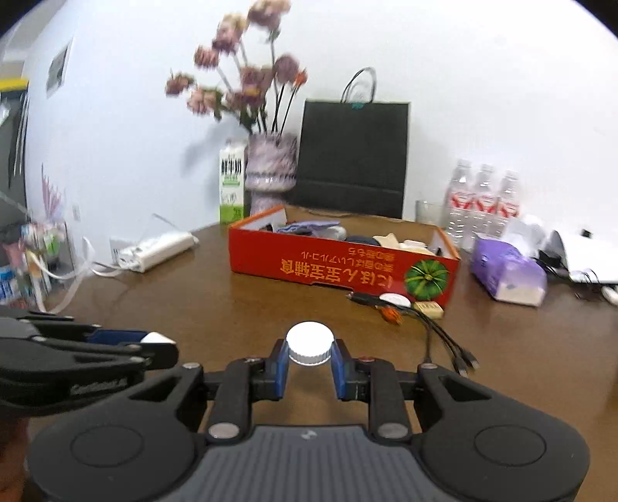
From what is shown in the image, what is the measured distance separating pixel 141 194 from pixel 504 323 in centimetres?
117.9

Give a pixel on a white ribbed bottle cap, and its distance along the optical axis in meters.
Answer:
(310, 342), 0.141 meters

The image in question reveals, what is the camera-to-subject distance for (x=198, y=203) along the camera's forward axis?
0.872 metres

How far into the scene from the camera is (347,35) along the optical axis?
21.53 inches

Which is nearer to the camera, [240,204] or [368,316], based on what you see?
[368,316]

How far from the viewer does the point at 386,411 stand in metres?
0.063

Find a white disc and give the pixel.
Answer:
(394, 299)

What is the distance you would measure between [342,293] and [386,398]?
0.306 m

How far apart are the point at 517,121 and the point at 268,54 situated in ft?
2.258

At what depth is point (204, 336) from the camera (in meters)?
0.270

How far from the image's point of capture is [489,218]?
569mm

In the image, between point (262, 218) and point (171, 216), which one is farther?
point (171, 216)

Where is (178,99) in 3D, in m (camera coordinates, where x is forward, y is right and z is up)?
(0.762, -0.451, 0.609)

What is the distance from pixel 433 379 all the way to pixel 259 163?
0.651 metres

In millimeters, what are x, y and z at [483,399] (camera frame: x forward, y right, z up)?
(67, 49, -35)

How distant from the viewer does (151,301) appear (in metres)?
0.327

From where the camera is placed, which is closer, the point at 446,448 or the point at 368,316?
the point at 446,448

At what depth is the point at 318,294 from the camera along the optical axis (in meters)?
0.369

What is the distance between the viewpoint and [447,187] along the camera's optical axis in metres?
0.620

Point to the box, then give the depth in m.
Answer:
(339,267), 0.369 m

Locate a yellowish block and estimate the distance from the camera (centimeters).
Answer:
[427,307], 32.8 centimeters
